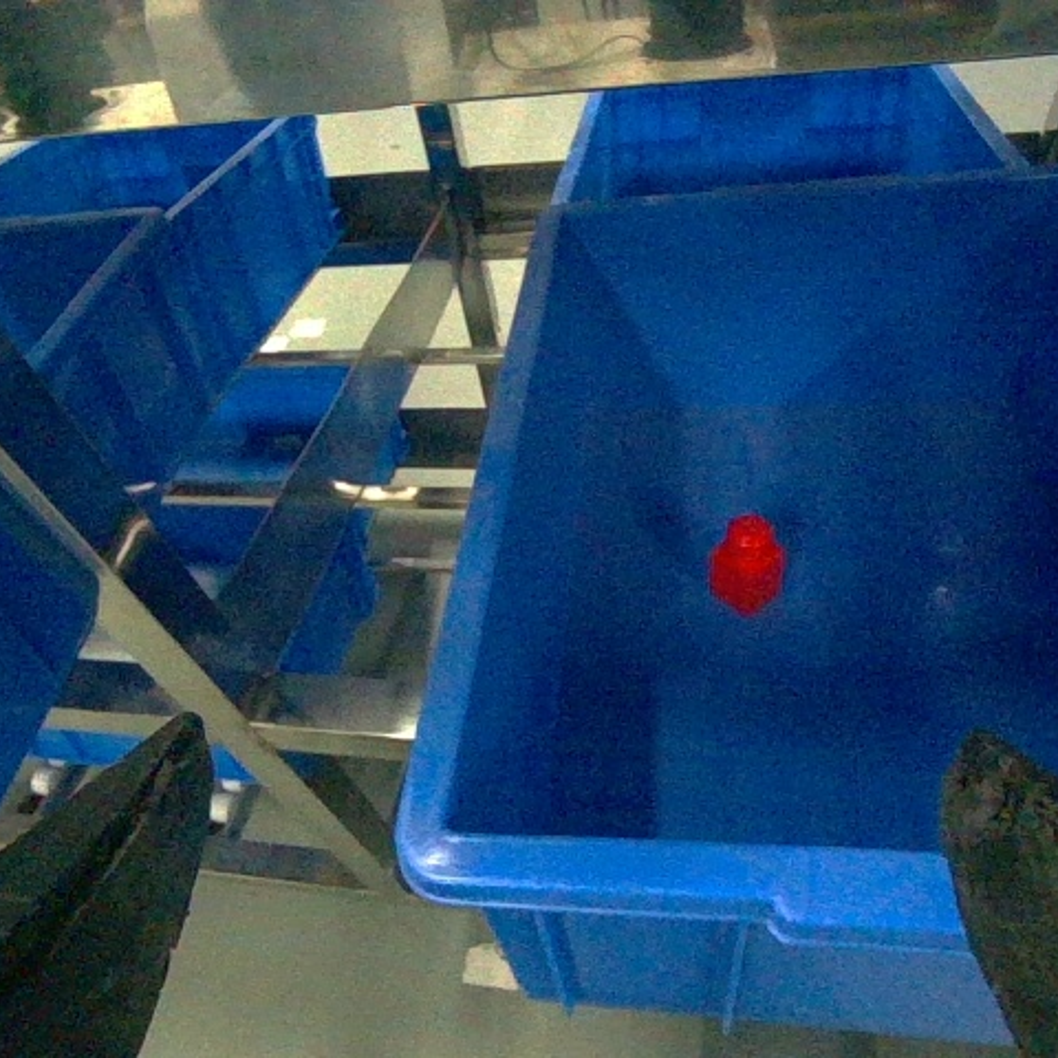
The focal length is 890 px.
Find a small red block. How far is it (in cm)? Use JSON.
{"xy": [746, 563], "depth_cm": 51.4}
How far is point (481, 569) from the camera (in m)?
0.36
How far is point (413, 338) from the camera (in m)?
0.88
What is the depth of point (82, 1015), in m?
0.07
